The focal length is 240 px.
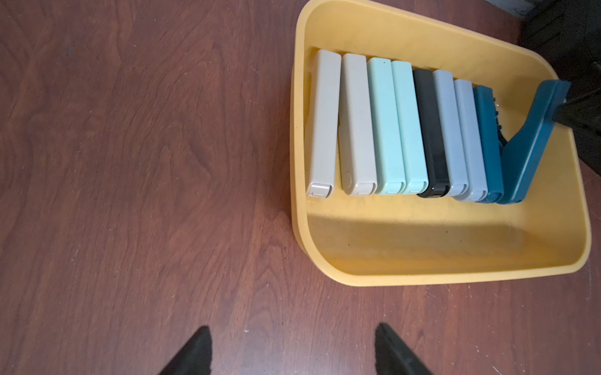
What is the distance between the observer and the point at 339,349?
0.246 m

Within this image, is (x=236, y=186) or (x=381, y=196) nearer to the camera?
(x=236, y=186)

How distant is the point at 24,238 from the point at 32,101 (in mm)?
108

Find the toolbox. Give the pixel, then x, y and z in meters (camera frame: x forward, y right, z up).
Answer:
(530, 139), at (0.284, 0.265, 0.052)

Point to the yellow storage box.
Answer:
(443, 275)

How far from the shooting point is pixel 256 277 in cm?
23.4

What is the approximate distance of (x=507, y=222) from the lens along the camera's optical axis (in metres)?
0.336

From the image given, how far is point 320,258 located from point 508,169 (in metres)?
0.271

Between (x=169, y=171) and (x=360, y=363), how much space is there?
26.1cm

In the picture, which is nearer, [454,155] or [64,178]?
[64,178]

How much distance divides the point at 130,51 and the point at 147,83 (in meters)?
0.033

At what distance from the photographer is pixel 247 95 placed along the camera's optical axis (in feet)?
0.858

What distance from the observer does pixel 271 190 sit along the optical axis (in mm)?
252

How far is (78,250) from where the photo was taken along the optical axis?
19.7 centimetres

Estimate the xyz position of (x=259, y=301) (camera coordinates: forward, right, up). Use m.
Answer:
(0.232, -0.039, -0.101)

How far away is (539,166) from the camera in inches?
12.61

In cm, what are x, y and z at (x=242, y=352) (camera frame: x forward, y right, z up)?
(22.0, -5.3, -14.0)

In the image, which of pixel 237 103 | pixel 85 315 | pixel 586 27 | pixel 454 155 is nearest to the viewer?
pixel 85 315

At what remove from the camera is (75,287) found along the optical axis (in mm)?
192
